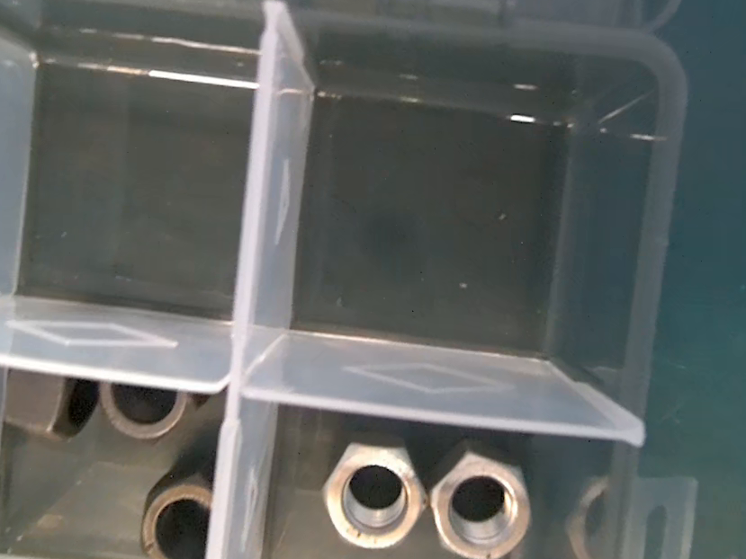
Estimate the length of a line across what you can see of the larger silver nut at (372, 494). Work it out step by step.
Actual size ≈ 2.5 cm
Edges: (351, 443), (394, 544)
Size in the image = sqrt((394 - 351)^2 + (544 - 443)^2) = 110 px
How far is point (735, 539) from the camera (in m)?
0.16
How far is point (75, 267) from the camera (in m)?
0.16
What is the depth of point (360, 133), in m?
0.16
